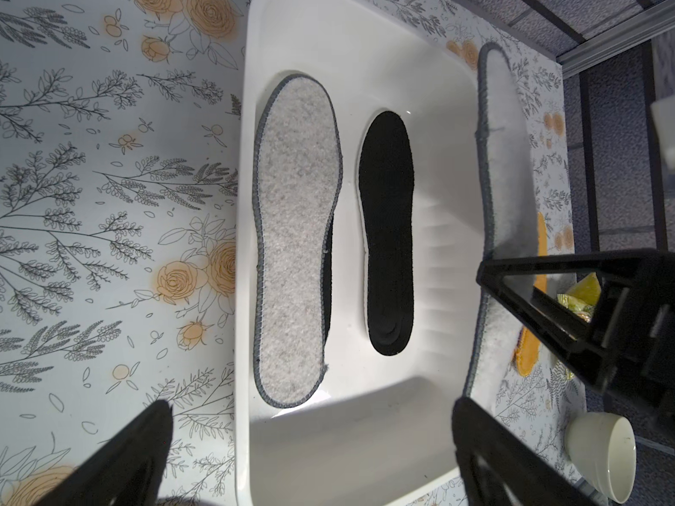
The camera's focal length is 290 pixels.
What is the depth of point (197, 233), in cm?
22.0
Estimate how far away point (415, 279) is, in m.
0.33
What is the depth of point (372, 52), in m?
0.25
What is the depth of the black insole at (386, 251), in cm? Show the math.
Actual size ≈ 23.4 cm
Edge pixels: (386, 111), (386, 355)
Size in the image = 355 - 111 = 244 px
Distance from the camera = focal length × actual size / size in the image = 290 × 23.4 / 244 = 27.8 cm
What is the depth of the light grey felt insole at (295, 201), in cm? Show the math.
Actual size ≈ 25.7 cm
Edge pixels: (287, 407), (301, 75)
Size in the image = √((301 - 287)² + (407 - 75)²) = 332 px
Distance from the camera = focal length × actual size / size in the image = 290 × 25.7 / 332 = 22.4 cm
